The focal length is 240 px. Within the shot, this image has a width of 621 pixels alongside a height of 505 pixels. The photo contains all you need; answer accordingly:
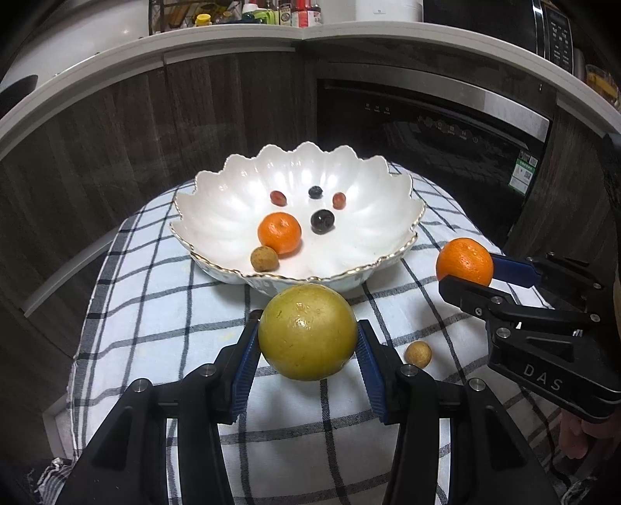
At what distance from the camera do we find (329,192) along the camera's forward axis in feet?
1.147

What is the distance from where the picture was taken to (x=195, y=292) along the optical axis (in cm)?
23.1

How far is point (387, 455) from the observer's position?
0.124 m

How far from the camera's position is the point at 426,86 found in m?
0.346

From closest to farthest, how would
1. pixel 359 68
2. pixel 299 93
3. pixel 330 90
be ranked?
pixel 359 68 → pixel 330 90 → pixel 299 93

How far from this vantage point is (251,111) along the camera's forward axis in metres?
0.503

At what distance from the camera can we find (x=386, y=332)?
0.200 m

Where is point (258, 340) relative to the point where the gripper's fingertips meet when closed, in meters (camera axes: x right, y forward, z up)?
(-0.022, -0.027, 0.000)

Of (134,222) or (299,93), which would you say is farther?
(299,93)

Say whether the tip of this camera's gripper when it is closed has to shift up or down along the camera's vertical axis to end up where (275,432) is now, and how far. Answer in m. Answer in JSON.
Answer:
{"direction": "down", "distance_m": 0.087}

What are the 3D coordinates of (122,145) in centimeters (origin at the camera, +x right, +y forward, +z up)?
(-37.6, 32.9, 24.2)

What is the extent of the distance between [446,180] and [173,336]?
0.576 m

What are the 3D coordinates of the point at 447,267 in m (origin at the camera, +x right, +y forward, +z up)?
(0.093, 0.139, -0.001)

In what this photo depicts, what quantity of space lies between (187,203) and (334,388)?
25.1cm

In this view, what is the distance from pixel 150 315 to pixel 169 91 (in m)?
0.448

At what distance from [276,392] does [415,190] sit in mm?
374

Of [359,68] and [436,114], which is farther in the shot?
[359,68]

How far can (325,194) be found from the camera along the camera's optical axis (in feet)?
1.145

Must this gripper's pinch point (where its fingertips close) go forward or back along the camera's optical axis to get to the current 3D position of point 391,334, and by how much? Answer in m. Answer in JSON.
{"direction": "forward", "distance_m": 0.068}

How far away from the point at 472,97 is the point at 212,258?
523mm

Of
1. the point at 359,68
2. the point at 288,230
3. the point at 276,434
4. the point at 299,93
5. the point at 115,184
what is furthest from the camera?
the point at 299,93

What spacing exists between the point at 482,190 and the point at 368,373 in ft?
1.664

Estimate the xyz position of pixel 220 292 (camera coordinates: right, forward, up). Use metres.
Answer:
(-0.090, 0.233, -0.029)

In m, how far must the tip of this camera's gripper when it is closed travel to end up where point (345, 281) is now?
0.054

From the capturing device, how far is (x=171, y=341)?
0.627 ft

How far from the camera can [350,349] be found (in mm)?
98

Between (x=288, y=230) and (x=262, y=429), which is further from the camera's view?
(x=288, y=230)
